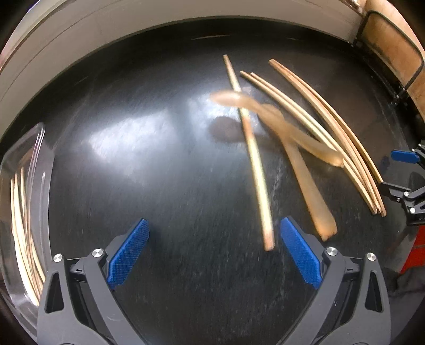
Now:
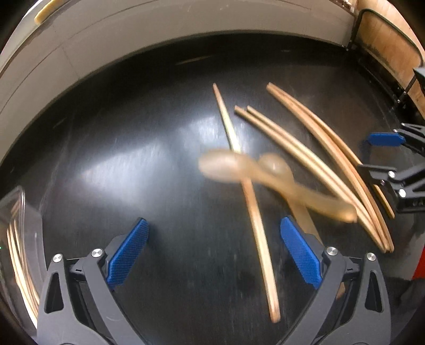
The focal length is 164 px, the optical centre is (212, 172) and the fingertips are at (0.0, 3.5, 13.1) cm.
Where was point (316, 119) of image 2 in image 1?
[314, 93]
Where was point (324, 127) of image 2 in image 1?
[322, 100]
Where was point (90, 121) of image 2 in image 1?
[110, 81]
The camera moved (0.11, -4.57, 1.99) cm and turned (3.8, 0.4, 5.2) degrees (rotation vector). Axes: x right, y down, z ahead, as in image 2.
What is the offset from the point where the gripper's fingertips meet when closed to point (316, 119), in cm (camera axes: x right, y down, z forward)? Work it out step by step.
Same point in image 1: (314, 93)
Lens distortion: too large to triangulate
Depth ≈ 14.9 cm
Right of the camera ≈ 11.7 cm
Down from the camera ≈ -5.9 cm
Offset = (right, down, depth) - fingertips = (11.7, -5.9, 14.9) - (0.0, 3.5, 13.1) = (11.7, -9.4, 1.8) cm
Would the fingertips close on that exact spot? no
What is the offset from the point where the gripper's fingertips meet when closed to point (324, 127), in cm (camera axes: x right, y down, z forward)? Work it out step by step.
Same point in image 1: (322, 100)
Lens distortion: too large to triangulate
Depth ≈ 14.5 cm
Right of the camera ≈ 12.4 cm
Down from the camera ≈ -5.0 cm
Offset = (right, down, depth) - fingertips = (12.4, -5.0, 14.5) - (0.0, 3.5, 13.1) = (12.4, -8.5, 1.4) cm
Would the fingertips close on that exact spot? no
